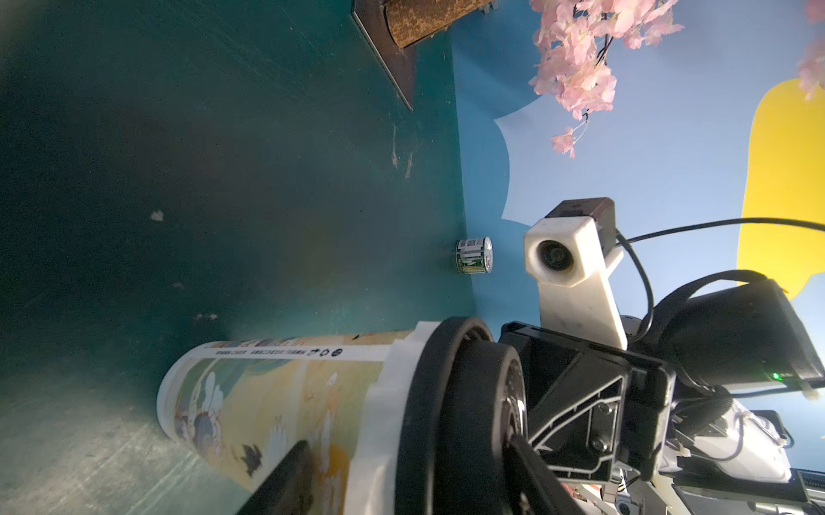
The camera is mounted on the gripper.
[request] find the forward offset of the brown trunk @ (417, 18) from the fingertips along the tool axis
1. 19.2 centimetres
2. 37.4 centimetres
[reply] 2
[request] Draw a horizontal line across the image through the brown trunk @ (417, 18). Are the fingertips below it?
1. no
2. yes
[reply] 2
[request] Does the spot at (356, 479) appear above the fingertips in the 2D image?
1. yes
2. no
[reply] 2
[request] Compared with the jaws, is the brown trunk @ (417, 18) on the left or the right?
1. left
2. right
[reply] 2
